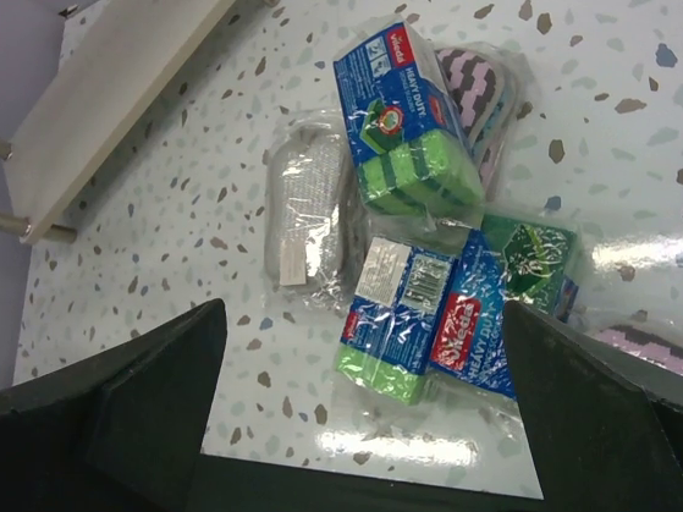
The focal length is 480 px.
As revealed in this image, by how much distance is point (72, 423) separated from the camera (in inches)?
2.93

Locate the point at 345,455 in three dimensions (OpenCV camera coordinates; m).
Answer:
(0.004, 0.180, 0.435)

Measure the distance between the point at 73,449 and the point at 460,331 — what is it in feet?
0.939

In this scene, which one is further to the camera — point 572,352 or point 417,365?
point 417,365

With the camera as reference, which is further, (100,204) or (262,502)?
(100,204)

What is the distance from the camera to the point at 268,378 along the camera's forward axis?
0.497m

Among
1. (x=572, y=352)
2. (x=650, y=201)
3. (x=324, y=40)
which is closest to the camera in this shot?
(x=572, y=352)

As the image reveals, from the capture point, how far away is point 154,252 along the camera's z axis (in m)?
0.630

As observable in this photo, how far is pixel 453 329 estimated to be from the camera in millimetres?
335

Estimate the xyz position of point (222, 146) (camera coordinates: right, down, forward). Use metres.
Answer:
(-0.145, -0.135, 0.597)

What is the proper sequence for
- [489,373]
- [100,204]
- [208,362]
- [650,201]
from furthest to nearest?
[100,204] > [650,201] > [489,373] > [208,362]

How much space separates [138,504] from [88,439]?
0.025 m

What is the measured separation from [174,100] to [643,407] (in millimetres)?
697

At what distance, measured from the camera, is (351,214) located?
42.6 cm

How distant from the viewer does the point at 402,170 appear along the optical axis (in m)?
0.305

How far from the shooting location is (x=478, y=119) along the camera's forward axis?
1.212 feet

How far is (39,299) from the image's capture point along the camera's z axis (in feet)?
2.501

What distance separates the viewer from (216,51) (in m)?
0.636

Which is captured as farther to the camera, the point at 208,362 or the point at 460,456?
the point at 460,456

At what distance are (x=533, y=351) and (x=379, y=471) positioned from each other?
1.105ft

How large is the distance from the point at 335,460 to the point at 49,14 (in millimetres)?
929

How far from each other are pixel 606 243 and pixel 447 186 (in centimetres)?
14.1

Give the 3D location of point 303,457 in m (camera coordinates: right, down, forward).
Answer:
(-0.036, 0.191, 0.458)
